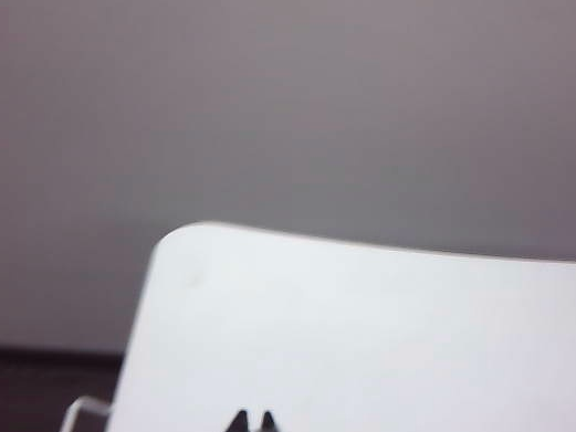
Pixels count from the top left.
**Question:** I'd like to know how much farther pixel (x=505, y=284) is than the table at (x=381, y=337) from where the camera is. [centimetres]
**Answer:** Pixel (x=505, y=284) is farther by 7.3 centimetres.

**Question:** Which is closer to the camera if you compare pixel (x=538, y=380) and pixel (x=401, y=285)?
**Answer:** The nearer one is pixel (x=538, y=380).

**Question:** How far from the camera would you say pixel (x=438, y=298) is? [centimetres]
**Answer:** Its depth is about 43.4 centimetres.

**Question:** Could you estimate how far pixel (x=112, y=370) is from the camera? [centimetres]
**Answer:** Close to 111.7 centimetres.

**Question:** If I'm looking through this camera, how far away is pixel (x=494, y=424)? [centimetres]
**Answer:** Pixel (x=494, y=424) sits about 33.4 centimetres away.

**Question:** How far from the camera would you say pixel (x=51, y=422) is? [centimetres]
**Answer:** About 101.1 centimetres.

